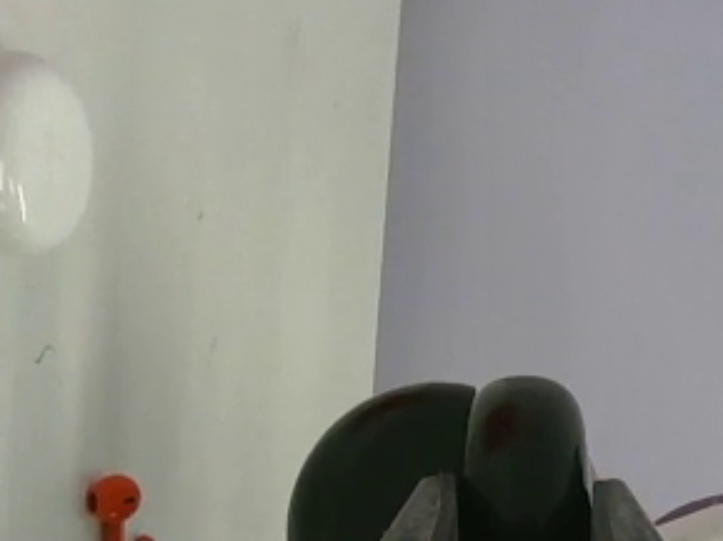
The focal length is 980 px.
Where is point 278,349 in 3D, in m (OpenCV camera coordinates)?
(-0.042, 0.042, 0.531)

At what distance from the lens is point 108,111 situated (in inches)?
13.10

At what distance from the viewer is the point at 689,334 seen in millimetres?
804

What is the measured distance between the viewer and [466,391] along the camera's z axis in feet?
0.56

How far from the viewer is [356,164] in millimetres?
686

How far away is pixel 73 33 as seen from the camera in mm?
310

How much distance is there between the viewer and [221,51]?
16.72 inches

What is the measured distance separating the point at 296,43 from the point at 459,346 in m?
0.38

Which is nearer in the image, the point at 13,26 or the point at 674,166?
the point at 13,26

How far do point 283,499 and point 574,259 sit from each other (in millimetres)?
382

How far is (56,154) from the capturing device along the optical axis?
0.858 ft

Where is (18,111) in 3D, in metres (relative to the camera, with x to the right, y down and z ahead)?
(-0.078, -0.036, 0.249)

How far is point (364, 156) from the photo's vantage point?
27.67 inches

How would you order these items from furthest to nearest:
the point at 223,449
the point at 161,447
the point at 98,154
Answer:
1. the point at 223,449
2. the point at 161,447
3. the point at 98,154

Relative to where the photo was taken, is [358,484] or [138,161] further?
[138,161]

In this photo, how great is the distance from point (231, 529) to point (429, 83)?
0.50 metres

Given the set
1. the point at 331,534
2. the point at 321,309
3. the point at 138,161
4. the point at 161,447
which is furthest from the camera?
the point at 321,309

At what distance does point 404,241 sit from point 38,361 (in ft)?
1.89

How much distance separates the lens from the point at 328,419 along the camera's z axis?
0.65 metres

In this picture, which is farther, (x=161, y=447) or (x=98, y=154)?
(x=161, y=447)

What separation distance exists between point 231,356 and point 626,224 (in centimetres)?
47.0

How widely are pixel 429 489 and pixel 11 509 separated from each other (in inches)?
7.26

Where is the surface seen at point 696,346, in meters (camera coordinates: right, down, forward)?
(0.286, 0.064, 0.802)
